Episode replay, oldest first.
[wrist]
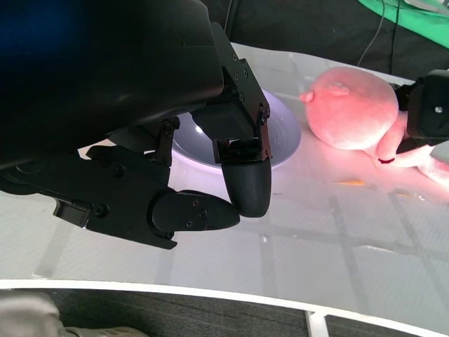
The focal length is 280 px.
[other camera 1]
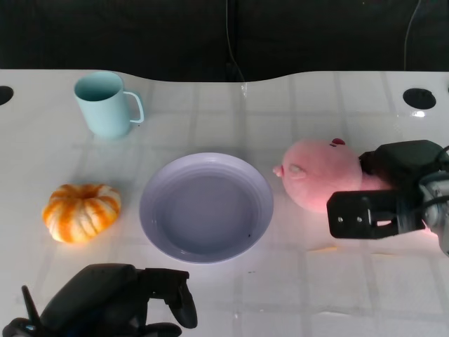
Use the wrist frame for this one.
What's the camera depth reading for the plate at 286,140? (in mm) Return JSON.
{"value_mm": 347}
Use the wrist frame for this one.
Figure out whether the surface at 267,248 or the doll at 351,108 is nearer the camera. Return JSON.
{"value": "surface at 267,248"}
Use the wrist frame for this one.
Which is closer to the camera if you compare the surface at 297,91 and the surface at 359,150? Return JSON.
{"value": "surface at 359,150"}
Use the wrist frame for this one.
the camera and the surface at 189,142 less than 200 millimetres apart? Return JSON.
{"value": false}
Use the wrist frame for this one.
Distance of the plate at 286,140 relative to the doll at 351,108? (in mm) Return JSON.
{"value_mm": 82}
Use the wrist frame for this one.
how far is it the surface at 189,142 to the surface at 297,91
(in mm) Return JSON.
{"value_mm": 263}
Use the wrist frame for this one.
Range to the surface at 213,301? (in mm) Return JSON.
{"value_mm": 914}
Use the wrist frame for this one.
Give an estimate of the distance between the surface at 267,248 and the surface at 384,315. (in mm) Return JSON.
{"value_mm": 112}
